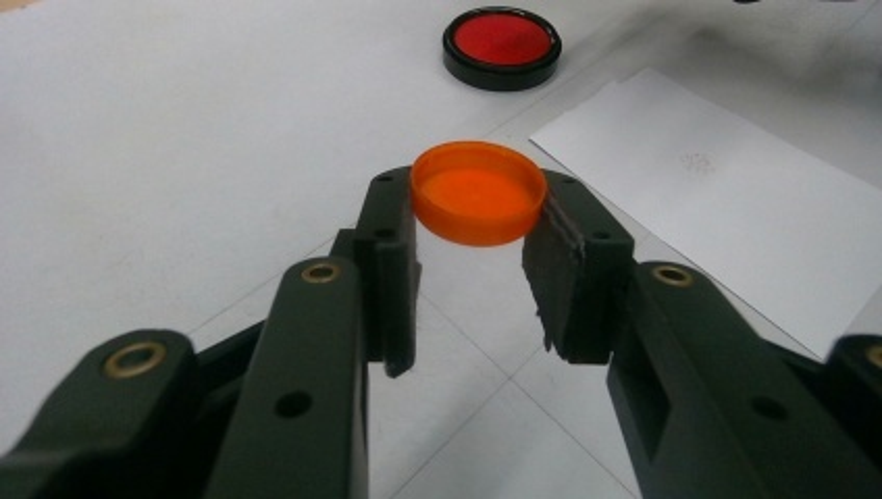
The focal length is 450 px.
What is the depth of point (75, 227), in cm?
19.3
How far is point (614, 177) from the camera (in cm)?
21.5
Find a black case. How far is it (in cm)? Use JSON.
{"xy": [500, 40], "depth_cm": 26.0}
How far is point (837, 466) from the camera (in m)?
0.047
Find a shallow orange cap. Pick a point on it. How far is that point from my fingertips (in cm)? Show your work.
Where the fingertips would meet: pixel (461, 230), depth ≈ 10.8 cm
Shallow orange cap: pixel (479, 192), depth ≈ 10.9 cm
Ahead = object depth - fingertip depth = 10.9 - 10.8 = 0.1 cm
Right of the fingertips ≈ 0.5 cm
Down from the fingertips ≈ -0.9 cm
Straight-line distance = √(ahead² + right² + down²) = √(0.1² + 0.5² + (-0.9)²) = 1.0 cm
